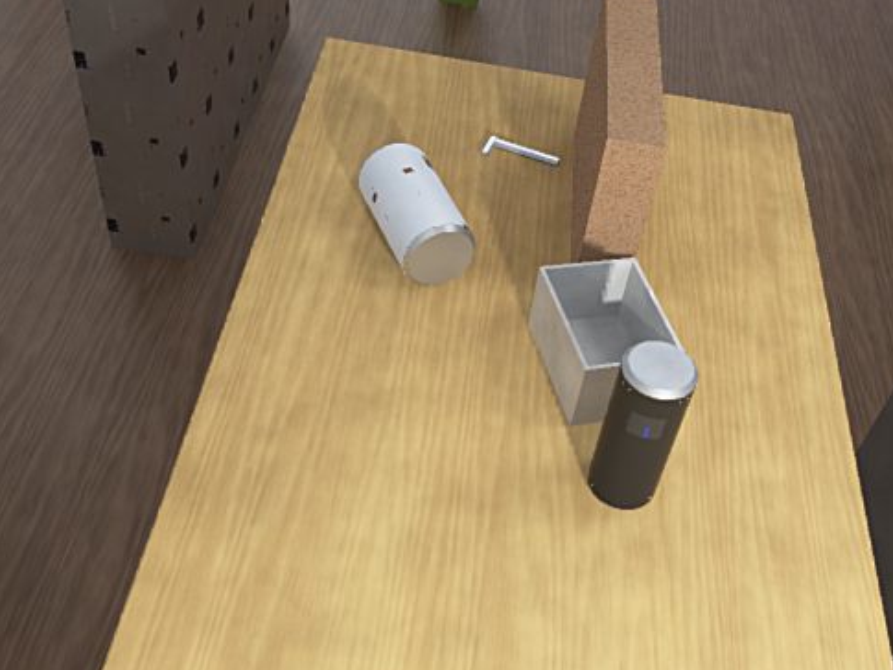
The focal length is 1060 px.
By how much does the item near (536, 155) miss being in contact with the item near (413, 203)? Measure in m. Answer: about 0.09 m
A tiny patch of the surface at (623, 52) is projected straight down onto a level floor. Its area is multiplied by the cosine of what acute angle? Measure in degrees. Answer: about 0°
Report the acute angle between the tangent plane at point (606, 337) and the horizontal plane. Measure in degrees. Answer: about 0°
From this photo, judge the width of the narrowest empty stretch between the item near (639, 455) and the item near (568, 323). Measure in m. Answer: about 0.04 m
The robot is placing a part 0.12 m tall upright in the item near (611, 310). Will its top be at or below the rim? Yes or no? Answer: no
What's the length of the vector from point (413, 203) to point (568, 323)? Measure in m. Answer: about 0.18 m
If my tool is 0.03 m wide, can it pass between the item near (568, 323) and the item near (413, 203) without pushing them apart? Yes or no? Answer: yes
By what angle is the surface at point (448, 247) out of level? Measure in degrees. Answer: about 90°
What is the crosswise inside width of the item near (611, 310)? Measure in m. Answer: about 0.08 m
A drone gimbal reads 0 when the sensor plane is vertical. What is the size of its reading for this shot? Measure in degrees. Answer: about 45°
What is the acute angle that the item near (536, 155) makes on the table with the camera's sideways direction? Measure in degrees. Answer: about 21°
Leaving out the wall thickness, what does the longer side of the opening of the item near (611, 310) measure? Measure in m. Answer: about 0.11 m
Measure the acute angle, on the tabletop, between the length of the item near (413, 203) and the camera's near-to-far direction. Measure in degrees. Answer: about 26°
